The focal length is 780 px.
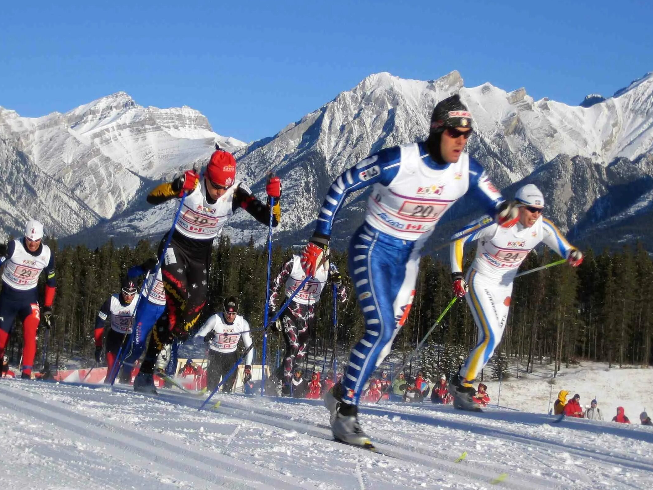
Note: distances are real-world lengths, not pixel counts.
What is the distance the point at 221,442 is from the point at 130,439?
0.56 metres

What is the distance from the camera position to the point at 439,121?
6.08m

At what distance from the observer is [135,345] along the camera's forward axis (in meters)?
9.76

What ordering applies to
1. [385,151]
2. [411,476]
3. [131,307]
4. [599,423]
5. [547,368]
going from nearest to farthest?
[411,476] → [385,151] → [599,423] → [131,307] → [547,368]

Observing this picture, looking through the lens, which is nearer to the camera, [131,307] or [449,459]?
[449,459]

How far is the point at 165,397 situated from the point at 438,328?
68503mm

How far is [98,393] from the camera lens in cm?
758

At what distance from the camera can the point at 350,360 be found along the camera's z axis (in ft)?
20.4

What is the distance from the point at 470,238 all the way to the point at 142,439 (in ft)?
18.9

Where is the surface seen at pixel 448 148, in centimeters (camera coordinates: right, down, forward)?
(97, -76, 615)

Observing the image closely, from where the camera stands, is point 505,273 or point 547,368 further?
point 547,368

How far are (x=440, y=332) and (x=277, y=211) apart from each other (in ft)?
230

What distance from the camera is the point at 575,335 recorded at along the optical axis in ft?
239

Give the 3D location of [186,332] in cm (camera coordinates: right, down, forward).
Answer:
(-166, 105, 930)

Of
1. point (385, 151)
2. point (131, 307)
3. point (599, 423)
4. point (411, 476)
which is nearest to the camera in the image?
point (411, 476)

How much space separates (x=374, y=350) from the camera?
6.11m

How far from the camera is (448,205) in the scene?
6508 mm

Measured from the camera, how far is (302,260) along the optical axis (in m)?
5.72

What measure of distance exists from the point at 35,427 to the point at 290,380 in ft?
39.6

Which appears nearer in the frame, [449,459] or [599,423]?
[449,459]

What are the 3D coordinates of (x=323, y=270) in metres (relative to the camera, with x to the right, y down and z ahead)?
(-0.07, 0.48, 14.93)

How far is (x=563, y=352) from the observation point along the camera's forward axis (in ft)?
258

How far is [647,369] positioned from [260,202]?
58.7 m
